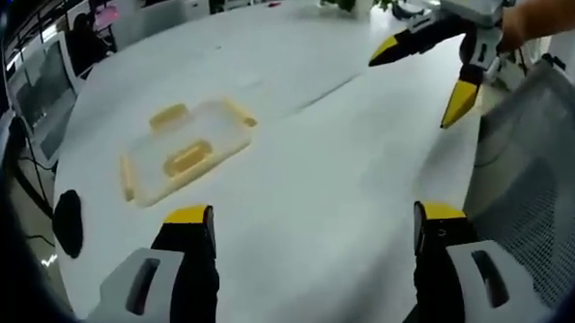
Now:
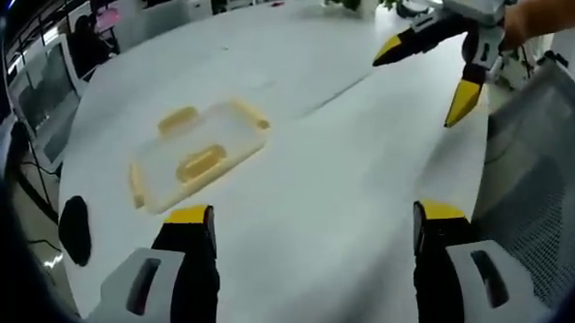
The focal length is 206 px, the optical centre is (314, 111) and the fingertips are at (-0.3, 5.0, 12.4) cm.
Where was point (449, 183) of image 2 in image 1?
[445, 185]
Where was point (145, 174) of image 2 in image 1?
[137, 169]
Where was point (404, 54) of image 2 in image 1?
[400, 55]
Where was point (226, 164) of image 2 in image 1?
[212, 160]
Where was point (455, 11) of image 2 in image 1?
[453, 11]
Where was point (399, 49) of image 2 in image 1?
[396, 50]
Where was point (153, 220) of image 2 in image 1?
[142, 212]
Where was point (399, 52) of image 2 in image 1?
[396, 53]
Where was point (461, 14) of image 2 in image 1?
[458, 15]
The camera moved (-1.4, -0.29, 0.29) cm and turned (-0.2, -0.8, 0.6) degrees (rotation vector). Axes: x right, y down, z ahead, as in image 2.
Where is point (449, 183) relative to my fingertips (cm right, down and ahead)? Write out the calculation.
In image 1: (445, 185)
Lens distortion: too large to triangulate
Depth ≈ 19.1 cm
Right of the camera ≈ 15.9 cm
Down from the camera ≈ 8.4 cm
From the fingertips = (right, down, depth) − fingertips = (15.9, 8.4, 19.1) − (-0.3, 5.0, 12.4) = (16.2, 3.4, 6.7) cm
Between the fingers? no
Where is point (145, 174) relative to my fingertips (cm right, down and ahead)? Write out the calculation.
In image 1: (137, 169)
Lens distortion: too large to triangulate
Depth ≈ 19.0 cm
Right of the camera ≈ -21.9 cm
Down from the camera ≈ 8.2 cm
From the fingertips = (right, down, depth) − fingertips = (-21.9, 8.2, 19.0) − (-0.3, 5.0, 12.4) = (-21.6, 3.2, 6.6) cm
Between the fingers? no
